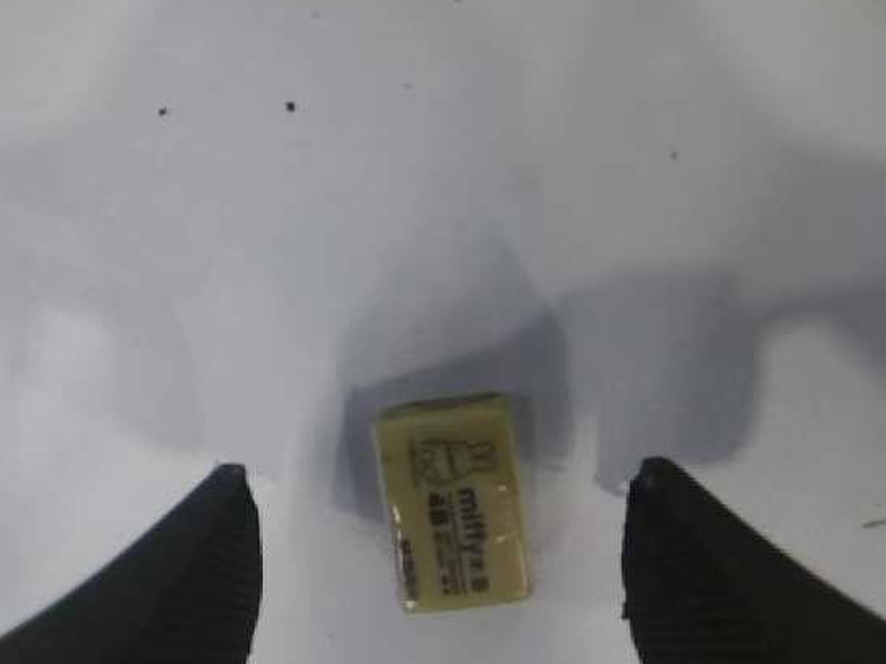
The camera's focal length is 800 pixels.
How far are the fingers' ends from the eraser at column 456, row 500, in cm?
approx 0.5 centimetres
